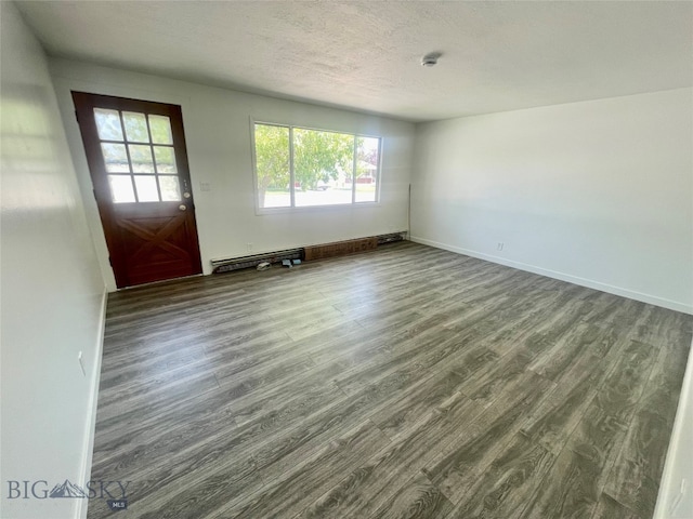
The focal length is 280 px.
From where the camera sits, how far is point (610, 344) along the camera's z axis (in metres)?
2.55

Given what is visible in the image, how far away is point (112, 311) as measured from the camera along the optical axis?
2.90m

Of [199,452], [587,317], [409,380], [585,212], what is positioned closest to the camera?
[199,452]

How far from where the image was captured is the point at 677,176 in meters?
3.04

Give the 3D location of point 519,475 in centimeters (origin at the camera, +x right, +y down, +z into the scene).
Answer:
(88, 111, 143)

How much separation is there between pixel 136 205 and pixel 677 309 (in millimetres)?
6423

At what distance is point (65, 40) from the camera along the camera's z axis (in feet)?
7.57

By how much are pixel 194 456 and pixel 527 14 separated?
3.25m

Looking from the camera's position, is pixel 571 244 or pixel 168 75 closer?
pixel 168 75

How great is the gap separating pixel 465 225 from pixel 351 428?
4.43m

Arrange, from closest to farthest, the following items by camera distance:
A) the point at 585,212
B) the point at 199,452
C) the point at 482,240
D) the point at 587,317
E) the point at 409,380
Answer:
1. the point at 199,452
2. the point at 409,380
3. the point at 587,317
4. the point at 585,212
5. the point at 482,240

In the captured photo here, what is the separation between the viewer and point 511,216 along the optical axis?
4.49m

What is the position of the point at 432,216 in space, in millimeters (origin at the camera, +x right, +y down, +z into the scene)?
(1759, -874, 5699)

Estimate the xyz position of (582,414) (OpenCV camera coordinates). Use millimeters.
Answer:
(1522, 1004, 1803)

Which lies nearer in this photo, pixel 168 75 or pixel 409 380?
pixel 409 380

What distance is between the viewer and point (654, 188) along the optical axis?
3197 mm

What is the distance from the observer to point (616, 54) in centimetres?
222

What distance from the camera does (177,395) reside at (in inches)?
73.9

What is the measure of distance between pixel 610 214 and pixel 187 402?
4928 millimetres

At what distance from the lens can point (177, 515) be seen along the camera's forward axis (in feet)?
4.03

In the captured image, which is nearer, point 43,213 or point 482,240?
point 43,213

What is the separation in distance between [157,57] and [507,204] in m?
4.88

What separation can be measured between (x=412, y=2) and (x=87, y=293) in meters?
3.14
